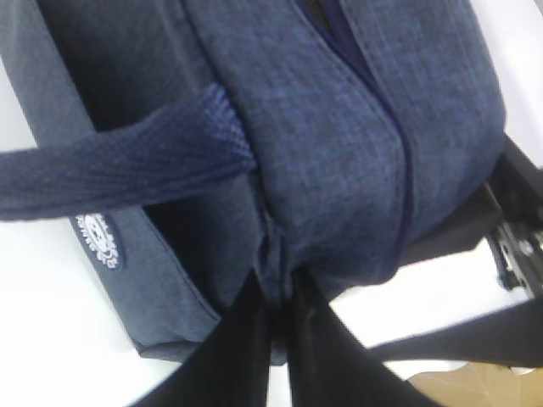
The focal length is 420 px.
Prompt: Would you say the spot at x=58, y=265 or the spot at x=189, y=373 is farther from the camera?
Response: The spot at x=58, y=265.

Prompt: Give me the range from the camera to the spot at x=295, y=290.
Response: 0.102m.

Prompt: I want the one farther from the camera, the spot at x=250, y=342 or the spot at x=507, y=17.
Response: The spot at x=507, y=17.

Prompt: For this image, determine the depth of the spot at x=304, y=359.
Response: 0.078m.

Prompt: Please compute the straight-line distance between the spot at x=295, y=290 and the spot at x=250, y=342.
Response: 0.024m.

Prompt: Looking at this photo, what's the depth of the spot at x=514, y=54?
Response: 0.412m.

